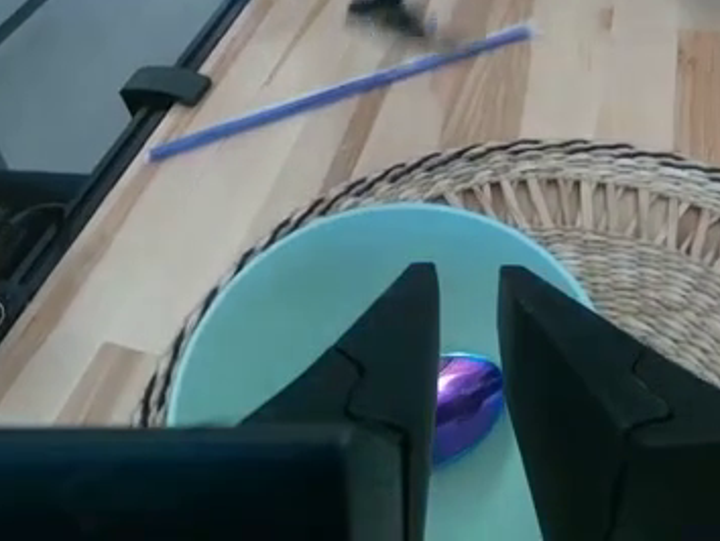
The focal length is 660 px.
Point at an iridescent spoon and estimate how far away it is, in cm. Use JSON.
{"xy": [470, 379], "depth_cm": 26.8}
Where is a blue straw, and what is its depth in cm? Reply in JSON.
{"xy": [515, 33], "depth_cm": 46.7}
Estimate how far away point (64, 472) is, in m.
0.035
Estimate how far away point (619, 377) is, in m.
0.067
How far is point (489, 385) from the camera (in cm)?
26.9
